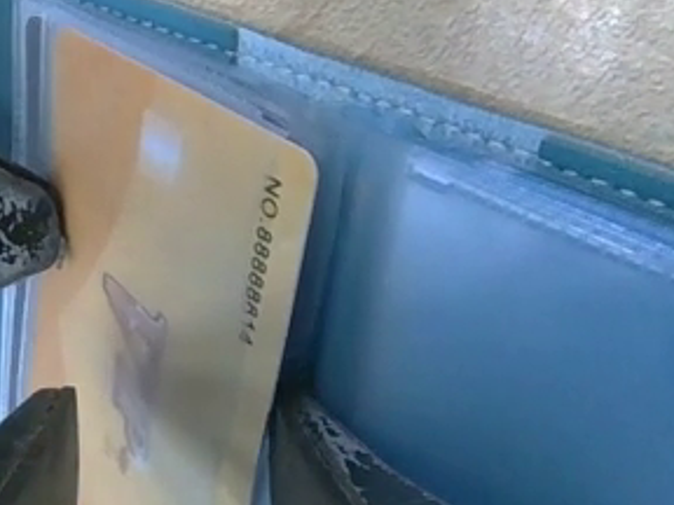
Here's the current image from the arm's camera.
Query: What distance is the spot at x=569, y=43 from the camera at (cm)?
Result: 11.0 cm
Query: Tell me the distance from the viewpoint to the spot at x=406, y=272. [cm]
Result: 13.1 cm
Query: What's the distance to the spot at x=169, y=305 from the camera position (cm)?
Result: 15.4 cm
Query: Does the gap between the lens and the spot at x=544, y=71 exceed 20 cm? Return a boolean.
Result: false
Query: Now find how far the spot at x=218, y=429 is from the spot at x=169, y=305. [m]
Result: 0.021 m
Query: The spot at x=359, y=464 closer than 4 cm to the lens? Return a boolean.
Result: false
